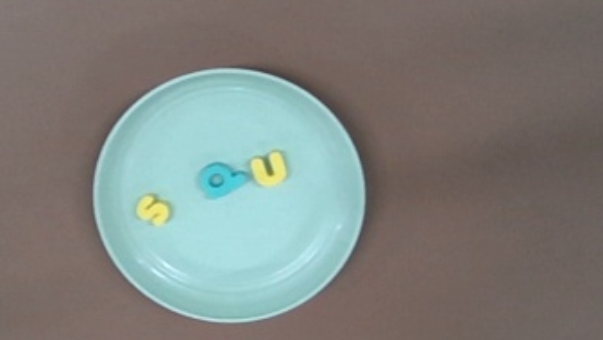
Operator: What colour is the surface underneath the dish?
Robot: The surface is brown.
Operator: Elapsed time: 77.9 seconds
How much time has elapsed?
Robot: 77.9 seconds
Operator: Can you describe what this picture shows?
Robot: A round, pale green plate sits on a brown surface, holding two yellow letter shapes and a blue one.
Operator: 40cm of clearance, enough for the green plate at (235, 274)? Yes or no?
Robot: yes
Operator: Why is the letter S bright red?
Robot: It isn't red; it's yellow.
